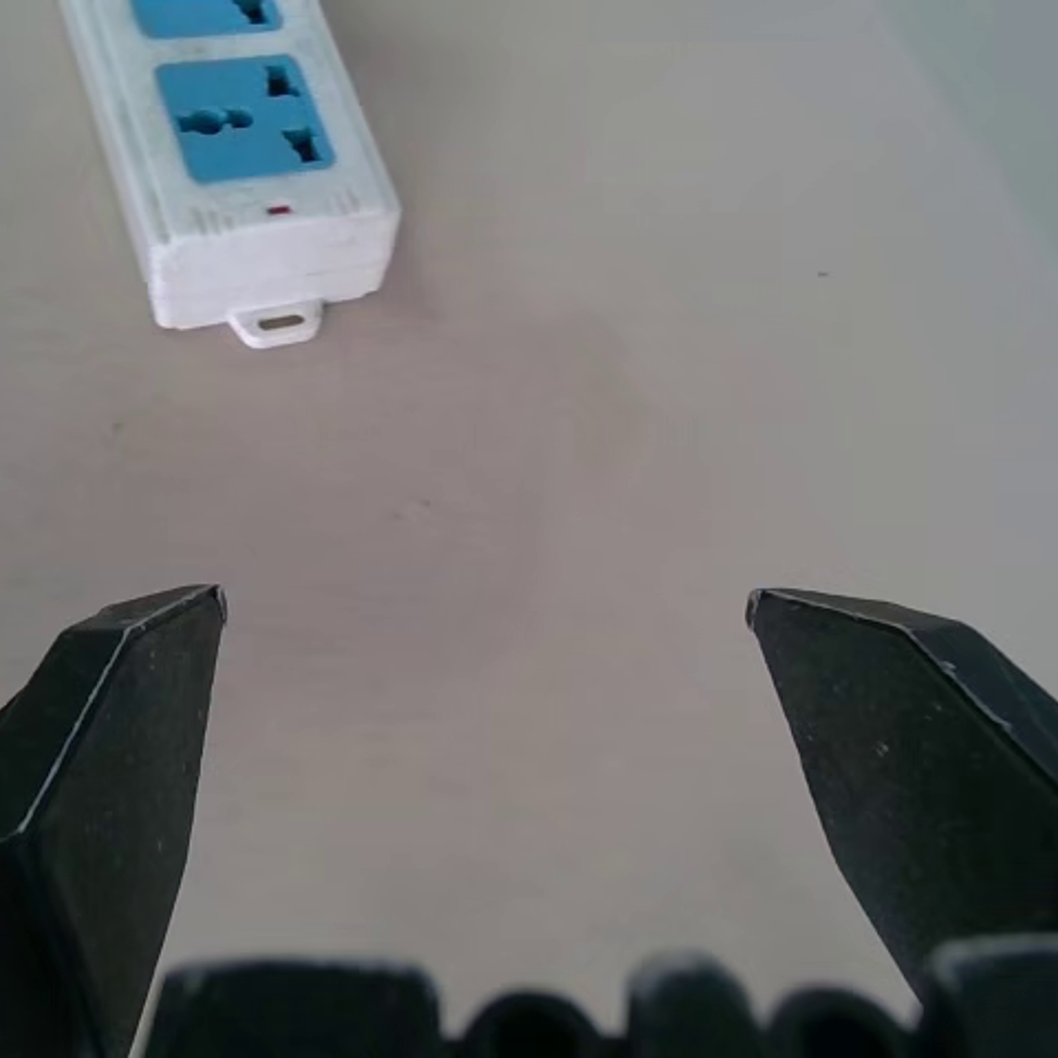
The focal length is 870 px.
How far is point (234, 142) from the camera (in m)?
0.201
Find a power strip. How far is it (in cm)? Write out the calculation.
Pixel: (256, 192)
Endpoints: (117, 190), (362, 117)
Apparent size = sqrt((362 - 117)^2 + (190 - 117)^2) = 256 px
Actual size: about 6.2 cm
Distance from the camera = focal length * actual size / apparent size = 870 * 6.2 / 256 = 21.1 cm
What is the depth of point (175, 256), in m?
0.192
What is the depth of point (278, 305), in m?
0.222
